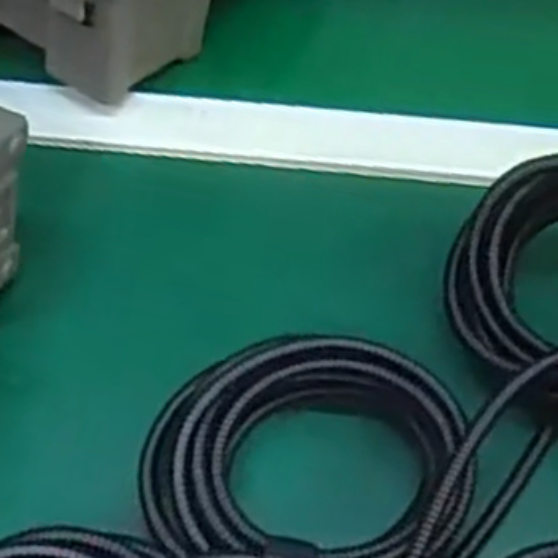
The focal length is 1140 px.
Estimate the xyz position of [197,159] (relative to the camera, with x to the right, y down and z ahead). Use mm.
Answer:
(-40, -59, 566)

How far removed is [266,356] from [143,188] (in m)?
0.141

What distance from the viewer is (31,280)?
0.535m

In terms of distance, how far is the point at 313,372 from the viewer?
460 mm

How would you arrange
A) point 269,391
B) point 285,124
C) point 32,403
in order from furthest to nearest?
point 285,124 > point 32,403 > point 269,391

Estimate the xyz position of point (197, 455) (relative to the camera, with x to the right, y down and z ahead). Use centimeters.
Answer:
(-3.1, 6.8, 44.7)

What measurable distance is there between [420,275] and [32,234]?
19.5 cm

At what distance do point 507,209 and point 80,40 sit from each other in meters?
0.237

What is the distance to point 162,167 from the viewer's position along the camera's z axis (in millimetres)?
560

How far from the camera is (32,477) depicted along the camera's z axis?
530mm

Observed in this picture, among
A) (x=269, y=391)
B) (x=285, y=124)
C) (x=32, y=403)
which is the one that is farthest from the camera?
(x=285, y=124)

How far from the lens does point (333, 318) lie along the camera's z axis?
0.586 m

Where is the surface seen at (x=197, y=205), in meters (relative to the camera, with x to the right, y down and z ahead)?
(-0.040, -0.036, 0.568)

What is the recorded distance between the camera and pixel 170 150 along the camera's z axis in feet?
1.861

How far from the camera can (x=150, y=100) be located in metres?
0.612

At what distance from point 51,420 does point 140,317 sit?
65 mm

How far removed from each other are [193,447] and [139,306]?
0.129 meters

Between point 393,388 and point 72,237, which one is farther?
point 72,237

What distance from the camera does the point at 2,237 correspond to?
0.499m

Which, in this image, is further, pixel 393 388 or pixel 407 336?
pixel 407 336

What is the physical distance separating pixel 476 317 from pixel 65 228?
0.196 meters

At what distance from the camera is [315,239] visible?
22.92 inches

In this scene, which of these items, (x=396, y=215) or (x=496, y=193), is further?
(x=396, y=215)
